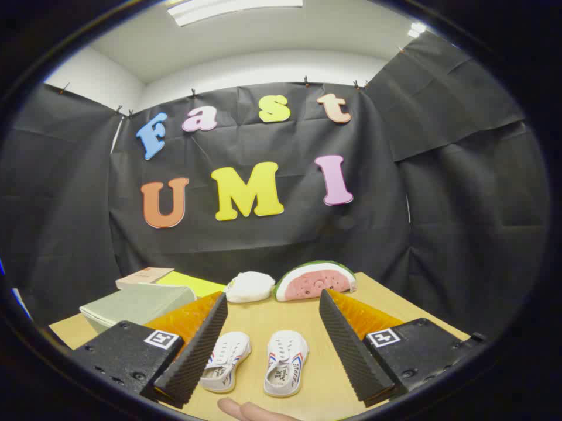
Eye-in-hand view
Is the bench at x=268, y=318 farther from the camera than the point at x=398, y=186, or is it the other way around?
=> The point at x=398, y=186
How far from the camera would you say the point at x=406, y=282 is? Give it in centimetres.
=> 89.9 cm
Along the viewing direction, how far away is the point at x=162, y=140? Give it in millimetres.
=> 901 mm
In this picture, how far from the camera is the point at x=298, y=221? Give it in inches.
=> 36.2 in
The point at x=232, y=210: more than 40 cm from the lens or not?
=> Yes
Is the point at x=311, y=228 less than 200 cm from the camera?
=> Yes
